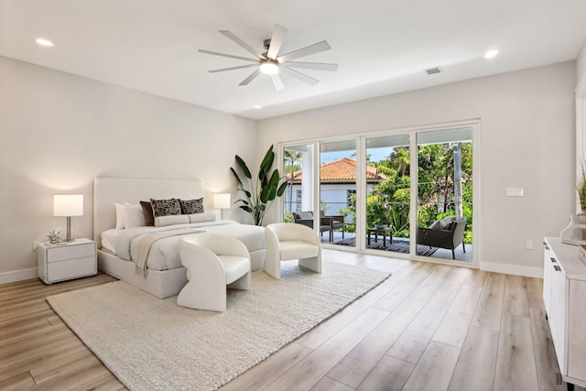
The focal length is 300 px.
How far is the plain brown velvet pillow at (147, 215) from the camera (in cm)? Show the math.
Edge pixels: (144, 200), (151, 226)
Physical size ≈ 38.5 cm
Size in pixels = √((151 - 144)² + (226 - 200)²) = 27 px
Depth = focal length × physical size / size in pixels = 300 × 38.5 / 27 = 427.8 cm
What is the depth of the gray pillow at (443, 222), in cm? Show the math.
Edge pixels: (429, 227), (454, 219)
Physical size ≈ 41.7 cm
Size in pixels = √((454 - 429)² + (227 - 219)²) = 26 px
Depth = focal length × physical size / size in pixels = 300 × 41.7 / 26 = 481.2 cm
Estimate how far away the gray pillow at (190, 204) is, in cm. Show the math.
Edge pixels: (180, 207), (203, 205)
Physical size ≈ 38.1 cm
Size in pixels = √((203 - 180)² + (207 - 205)²) = 23 px
Depth = focal length × physical size / size in pixels = 300 × 38.1 / 23 = 497.0 cm
